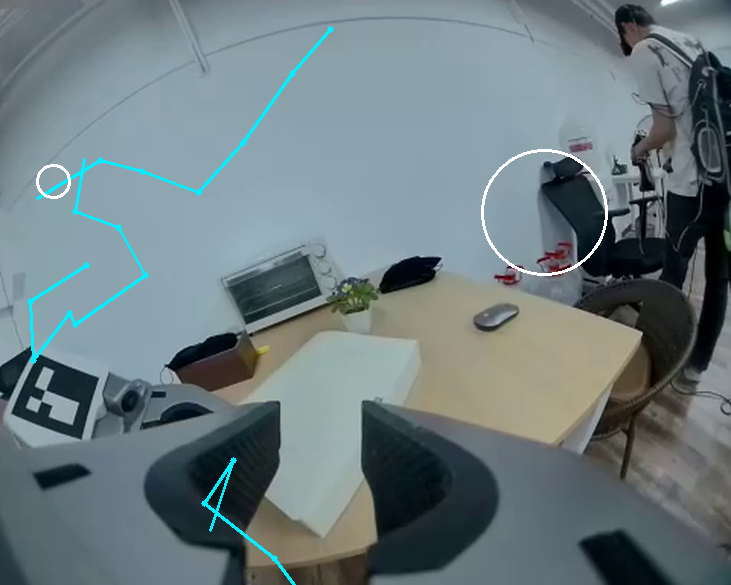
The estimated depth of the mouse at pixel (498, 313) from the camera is 46 centimetres.
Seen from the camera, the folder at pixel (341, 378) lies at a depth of 35 centimetres.
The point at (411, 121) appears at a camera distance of 104 centimetres.
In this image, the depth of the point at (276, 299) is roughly 81 centimetres.
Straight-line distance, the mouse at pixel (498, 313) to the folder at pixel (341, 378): 34 centimetres.
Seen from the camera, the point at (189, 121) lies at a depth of 71 centimetres.
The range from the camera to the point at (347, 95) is 92 centimetres.
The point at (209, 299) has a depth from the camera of 93 centimetres.
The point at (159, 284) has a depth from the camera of 83 centimetres.
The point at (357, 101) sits 94 centimetres from the camera.
